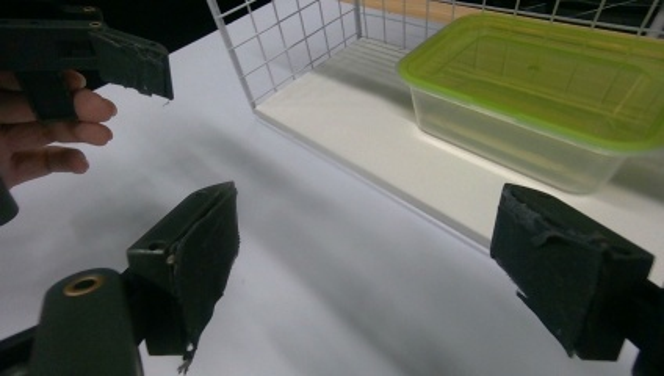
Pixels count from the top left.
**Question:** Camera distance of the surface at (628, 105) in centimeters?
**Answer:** Estimated at 23.2 cm.

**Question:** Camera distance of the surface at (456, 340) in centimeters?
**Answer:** Estimated at 17.3 cm.

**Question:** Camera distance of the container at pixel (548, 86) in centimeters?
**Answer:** Estimated at 26.4 cm.

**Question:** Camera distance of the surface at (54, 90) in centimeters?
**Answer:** Estimated at 16.3 cm.

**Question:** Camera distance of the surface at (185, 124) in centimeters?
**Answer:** Estimated at 34.6 cm.

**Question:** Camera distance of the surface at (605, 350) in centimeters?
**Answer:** Estimated at 6.3 cm.

